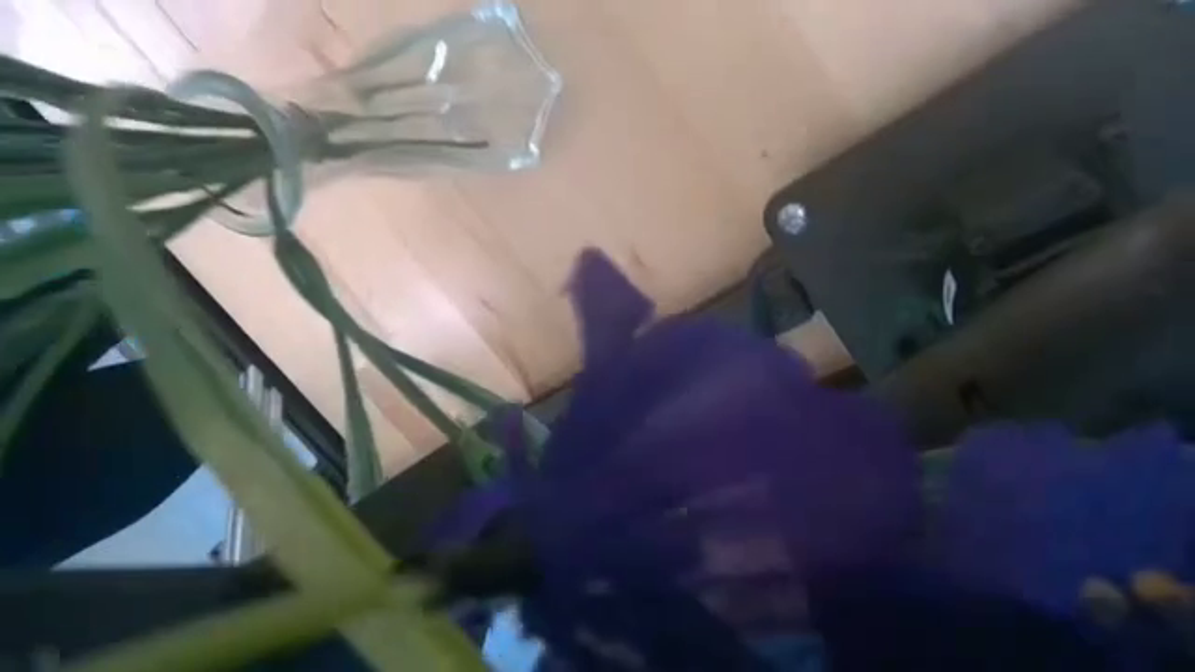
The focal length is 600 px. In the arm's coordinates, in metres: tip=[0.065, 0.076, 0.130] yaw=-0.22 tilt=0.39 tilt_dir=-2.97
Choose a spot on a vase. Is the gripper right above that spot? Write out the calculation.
Vase: pixel (437, 105)
Spot straight below the gripper: (757, 214)
Gap right in the picture ≈ -0.131 m
Gap up in the picture ≈ 0.031 m
Picture right, in the arm's axes = (cos(yaw), sin(yaw)) = (cos(-0.22), sin(-0.22)) = (0.976, -0.218)
Picture up, in the arm's axes = (-sin(yaw), cos(yaw)) = (0.218, 0.976)
Move = gap right * picture right + gap up * picture up = -0.131 * (0.976, -0.218) + 0.031 * (0.218, 0.976) = (-0.121, 0.059) m
New position = tip + move = (0.065, 0.076) + (-0.121, 0.059) = (-0.056, 0.135) m
Length of the move = sqrt((-0.121)^2 + 0.059^2) = 0.135 m
Lined up (within 0.02 m)? 0.135 >= 0.02, so no
